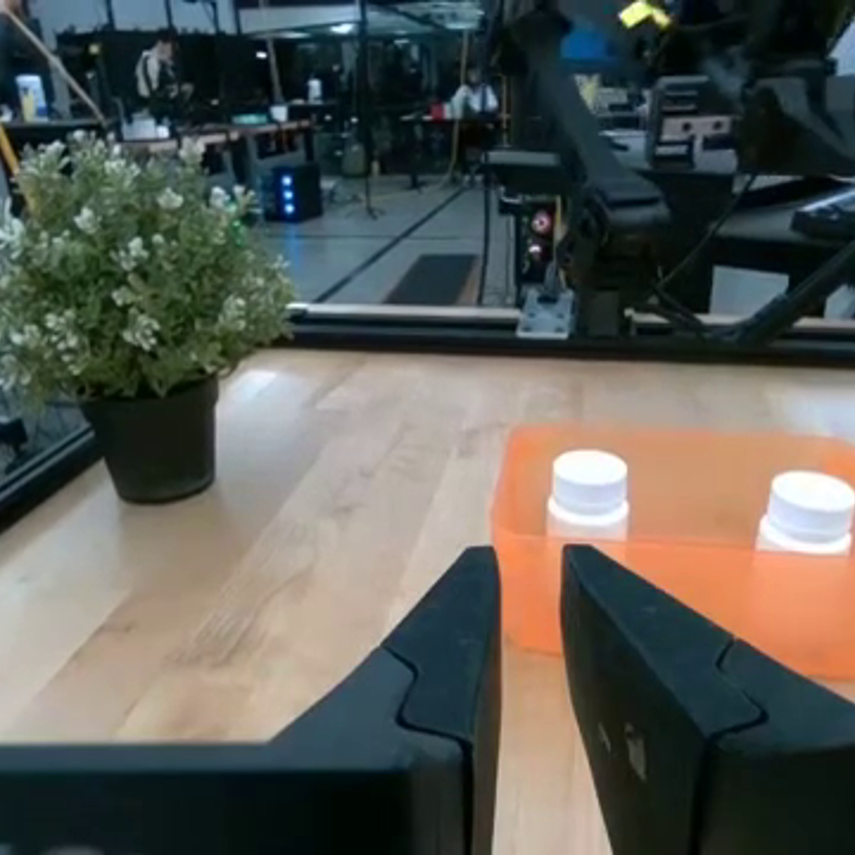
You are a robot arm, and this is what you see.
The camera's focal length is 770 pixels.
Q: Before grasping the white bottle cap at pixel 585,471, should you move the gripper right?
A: yes
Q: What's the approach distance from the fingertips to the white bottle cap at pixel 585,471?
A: 24.0cm
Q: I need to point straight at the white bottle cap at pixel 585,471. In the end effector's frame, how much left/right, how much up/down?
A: right: 5.1cm, down: 8.4cm
